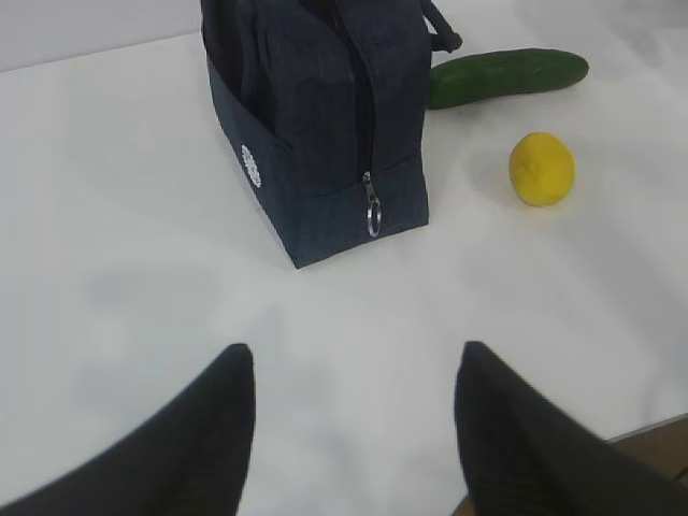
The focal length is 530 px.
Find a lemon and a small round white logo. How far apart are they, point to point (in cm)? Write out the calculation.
Lemon: at (541, 163), depth ≈ 42.8 cm
Small round white logo: at (252, 169), depth ≈ 39.0 cm
Offset in the image plane ≈ 22.7 cm
Depth offset = 42.8 - 39.0 = 3.8 cm
Straight-line distance = √(offset in the image plane² + depth offset²) = √(22.7² + 3.8²) = 23.0 cm
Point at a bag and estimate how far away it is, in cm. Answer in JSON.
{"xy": [320, 81], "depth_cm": 29.1}
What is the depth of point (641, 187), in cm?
45.5
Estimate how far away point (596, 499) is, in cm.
6.3
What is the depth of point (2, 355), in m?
0.371
